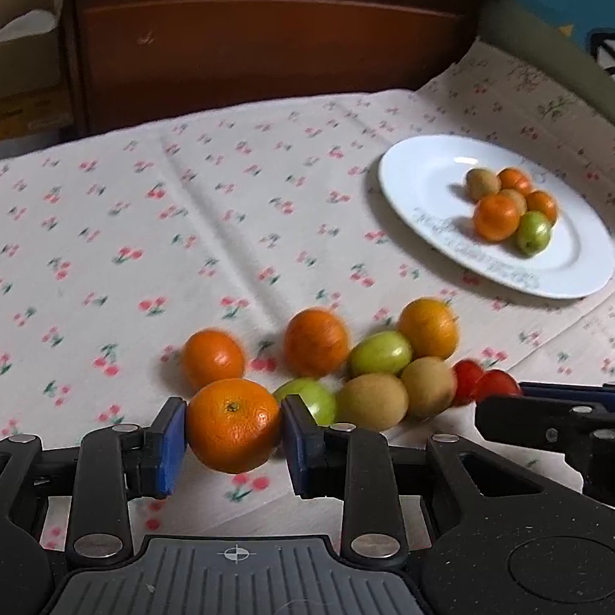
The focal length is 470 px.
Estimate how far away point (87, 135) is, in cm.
44.7
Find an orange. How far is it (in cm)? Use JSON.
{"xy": [231, 420], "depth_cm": 13.6}
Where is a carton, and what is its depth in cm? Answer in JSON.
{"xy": [16, 83], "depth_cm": 48.5}
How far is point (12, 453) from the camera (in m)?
0.09
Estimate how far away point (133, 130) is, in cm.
37.9
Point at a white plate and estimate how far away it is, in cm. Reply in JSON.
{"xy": [421, 175], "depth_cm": 35.0}
